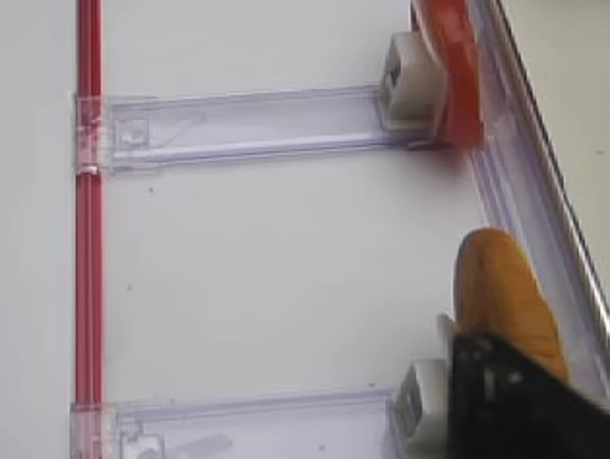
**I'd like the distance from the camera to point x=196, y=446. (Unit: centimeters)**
~33.6 centimeters

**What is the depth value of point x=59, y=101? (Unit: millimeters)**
~410 millimeters

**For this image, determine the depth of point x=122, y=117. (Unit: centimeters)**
~40.8 centimeters

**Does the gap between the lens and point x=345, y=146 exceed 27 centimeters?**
Yes

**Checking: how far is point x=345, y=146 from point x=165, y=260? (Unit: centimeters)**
~9.3 centimeters

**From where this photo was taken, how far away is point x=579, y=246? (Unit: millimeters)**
~371 millimeters

